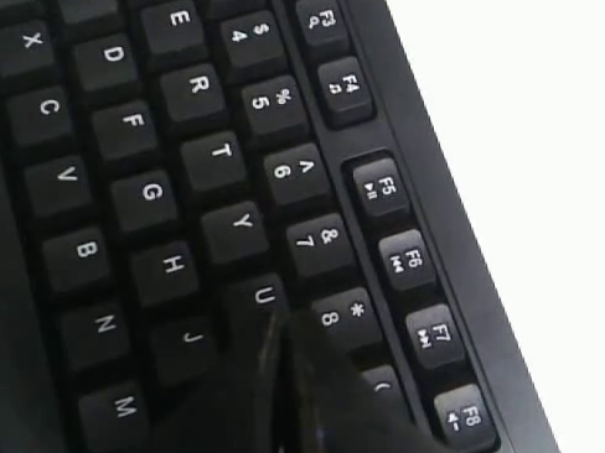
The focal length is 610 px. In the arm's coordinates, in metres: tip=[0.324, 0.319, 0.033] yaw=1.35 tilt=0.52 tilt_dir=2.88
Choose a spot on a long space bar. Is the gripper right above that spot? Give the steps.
Long space bar: at (19, 395)
Spot straight below the gripper: (277, 374)
Offset right in the image ≈ -0.059 m
Offset up in the image ≈ -0.005 m
Image right, in the arm's axes = (cos(yaw), sin(yaw)) = (cos(1.35), sin(1.35)) = (0.219, 0.976)
Image up, in the arm's axes = (-sin(yaw), cos(yaw)) = (-0.976, 0.219)
Move = offset right × image right + offset up × image up = -0.059 × (0.219, 0.976) + (-0.005) × (-0.976, 0.219) = (-0.008, -0.059) m
New position = tip + move = (0.324, 0.319) + (-0.008, -0.059) = (0.316, 0.260) m
Length of the move = √((-0.008)² + (-0.059)²) = 0.060 m
Lined up (within 0.02 m)? 0.060 ≥ 0.02, so no
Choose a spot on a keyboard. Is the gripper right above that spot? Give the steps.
Keyboard: at (167, 144)
Spot straight below the gripper: (277, 374)
Offset right in the image ≈ -0.029 m
Offset up in the image ≈ 0.056 m
Image right, in the arm's axes = (cos(yaw), sin(yaw)) = (cos(1.35), sin(1.35)) = (0.219, 0.976)
Image up, in the arm's axes = (-sin(yaw), cos(yaw)) = (-0.976, 0.219)
Move = offset right × image right + offset up × image up = -0.029 × (0.219, 0.976) + 0.056 × (-0.976, 0.219) = (-0.061, -0.016) m
New position = tip + move = (0.324, 0.319) + (-0.061, -0.016) = (0.263, 0.303) m
Length of the move = √((-0.061)² + (-0.016)²) = 0.063 m
Lined up (within 0.02 m)? 0.063 ≥ 0.02, so no
